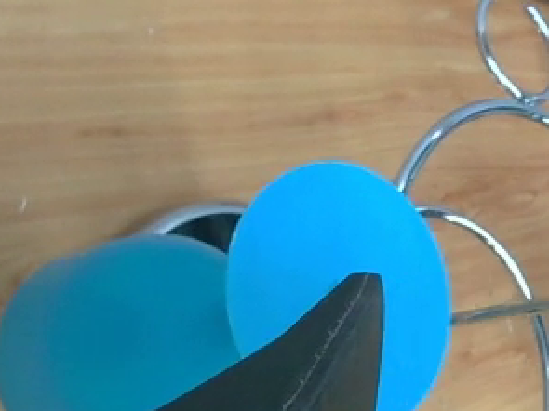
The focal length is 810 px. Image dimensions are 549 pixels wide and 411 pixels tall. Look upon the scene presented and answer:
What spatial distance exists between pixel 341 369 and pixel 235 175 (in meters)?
0.396

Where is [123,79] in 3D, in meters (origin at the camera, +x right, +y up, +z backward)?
(-0.079, 0.070, -0.472)

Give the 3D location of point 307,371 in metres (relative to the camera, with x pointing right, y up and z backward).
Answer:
(0.004, -0.019, -0.097)

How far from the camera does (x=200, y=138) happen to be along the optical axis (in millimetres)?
487

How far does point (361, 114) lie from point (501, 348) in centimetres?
20.1

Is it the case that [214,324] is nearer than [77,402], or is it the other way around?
[214,324]

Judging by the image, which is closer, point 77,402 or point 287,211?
point 287,211

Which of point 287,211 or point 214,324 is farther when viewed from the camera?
point 214,324

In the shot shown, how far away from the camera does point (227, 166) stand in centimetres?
49.3

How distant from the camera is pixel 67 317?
0.293 m

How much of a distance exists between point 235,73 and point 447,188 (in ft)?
0.589

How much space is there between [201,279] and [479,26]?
17.34 inches

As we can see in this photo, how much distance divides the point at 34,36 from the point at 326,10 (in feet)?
0.641

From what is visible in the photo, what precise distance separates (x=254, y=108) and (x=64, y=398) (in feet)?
0.843

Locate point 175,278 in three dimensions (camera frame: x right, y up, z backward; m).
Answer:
(-0.030, -0.024, -0.278)

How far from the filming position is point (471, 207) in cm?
59.2

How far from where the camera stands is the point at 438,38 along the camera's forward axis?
61.2 centimetres

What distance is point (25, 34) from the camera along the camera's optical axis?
1.475 ft

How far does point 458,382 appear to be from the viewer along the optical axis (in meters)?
0.549

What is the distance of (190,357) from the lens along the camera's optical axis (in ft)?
0.870

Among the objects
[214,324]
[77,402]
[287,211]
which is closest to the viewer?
[287,211]

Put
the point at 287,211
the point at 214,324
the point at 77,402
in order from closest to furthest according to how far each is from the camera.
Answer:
the point at 287,211 → the point at 214,324 → the point at 77,402

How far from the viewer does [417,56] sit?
1.957ft
